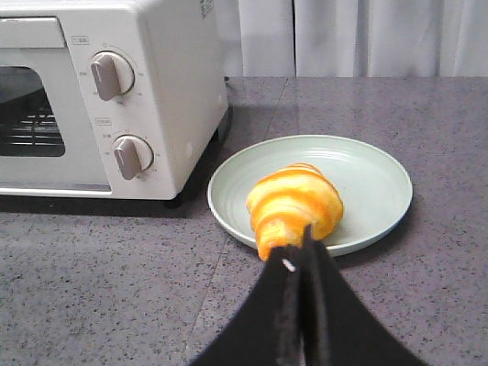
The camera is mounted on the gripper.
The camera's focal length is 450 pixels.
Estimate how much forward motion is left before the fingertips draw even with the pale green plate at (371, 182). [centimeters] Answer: 33.0
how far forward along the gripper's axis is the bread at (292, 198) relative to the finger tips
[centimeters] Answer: 22.5
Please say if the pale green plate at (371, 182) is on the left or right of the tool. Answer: right
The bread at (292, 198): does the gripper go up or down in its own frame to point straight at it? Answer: down
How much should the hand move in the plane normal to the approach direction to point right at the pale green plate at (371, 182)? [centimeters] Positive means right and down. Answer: (7.8, 11.9)
